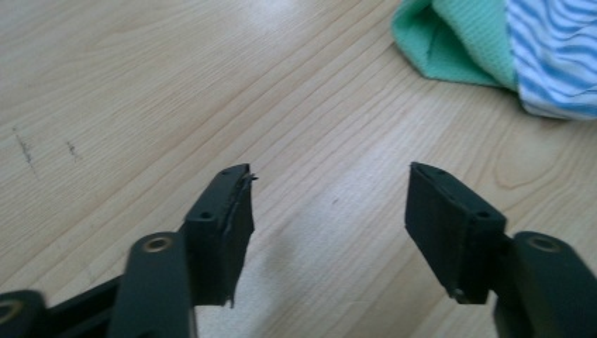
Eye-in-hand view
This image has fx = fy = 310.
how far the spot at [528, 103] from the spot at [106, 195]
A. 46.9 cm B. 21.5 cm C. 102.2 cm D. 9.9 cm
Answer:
B.
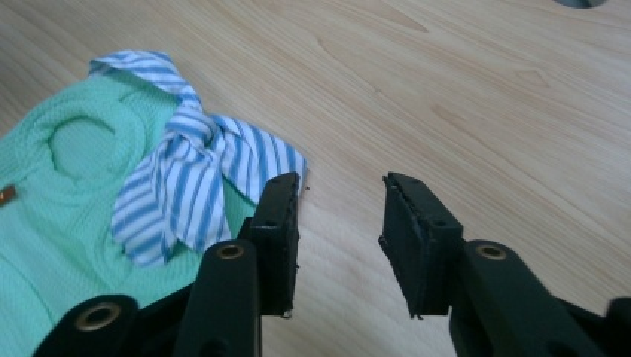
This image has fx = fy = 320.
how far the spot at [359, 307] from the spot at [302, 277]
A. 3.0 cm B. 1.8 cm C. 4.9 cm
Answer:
A.
